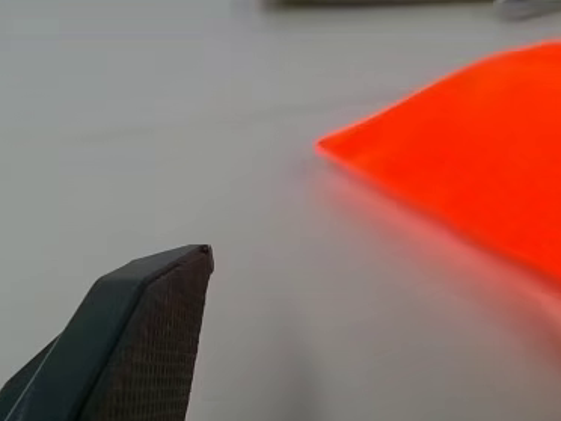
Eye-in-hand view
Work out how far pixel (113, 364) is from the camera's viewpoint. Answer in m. Approx. 0.067m.
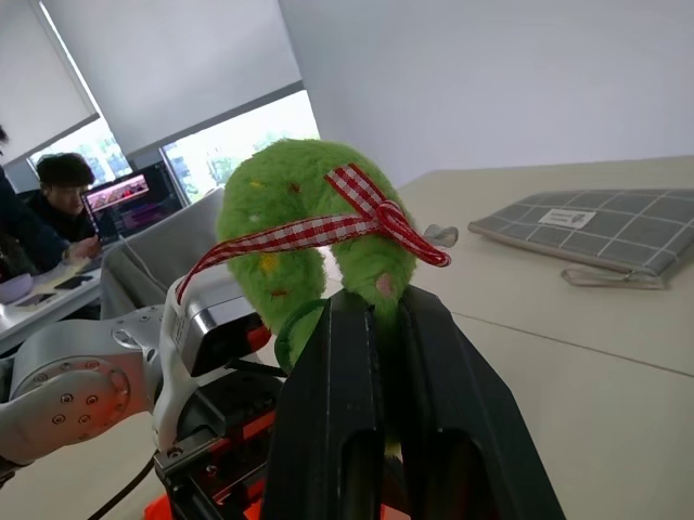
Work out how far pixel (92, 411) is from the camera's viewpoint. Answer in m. Approx. 0.224m.
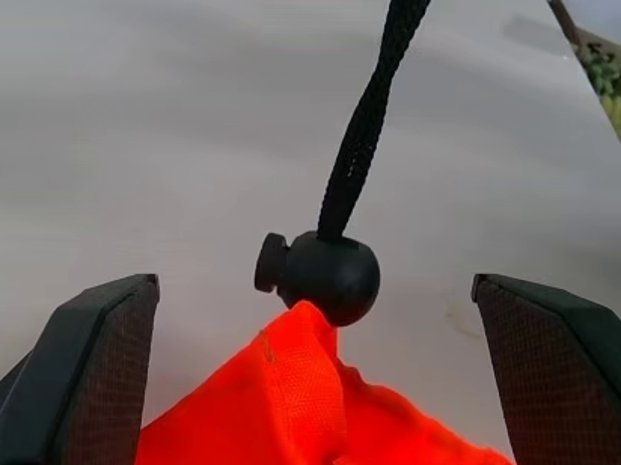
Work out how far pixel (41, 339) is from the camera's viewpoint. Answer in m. Approx. 0.070m.
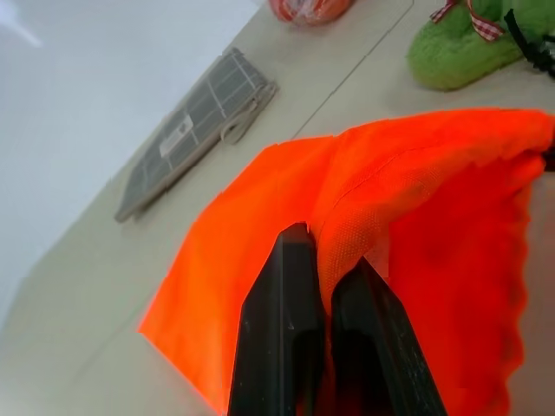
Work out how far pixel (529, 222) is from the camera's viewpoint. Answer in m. Approx. 0.110m.
